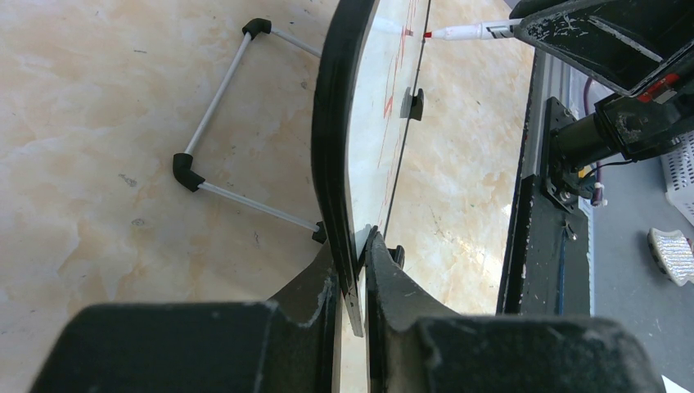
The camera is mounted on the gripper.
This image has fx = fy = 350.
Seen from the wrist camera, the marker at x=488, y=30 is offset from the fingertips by 0.08m to the right.
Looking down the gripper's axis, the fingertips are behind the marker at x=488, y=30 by 0.12m.
